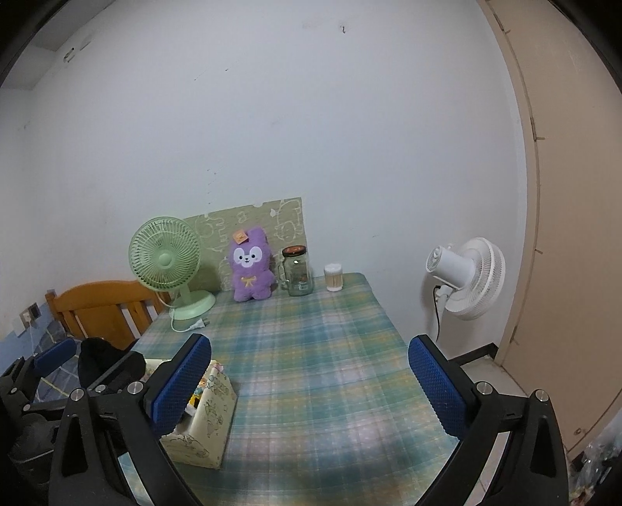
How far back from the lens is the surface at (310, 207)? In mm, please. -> Maybe 762 millimetres.
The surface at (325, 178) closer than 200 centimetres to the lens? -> yes
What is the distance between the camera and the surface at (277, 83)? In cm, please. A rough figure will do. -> Around 60 centimetres.
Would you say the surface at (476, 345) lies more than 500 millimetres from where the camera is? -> yes
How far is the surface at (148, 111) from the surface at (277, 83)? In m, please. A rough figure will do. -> Best guess: 0.48 metres.
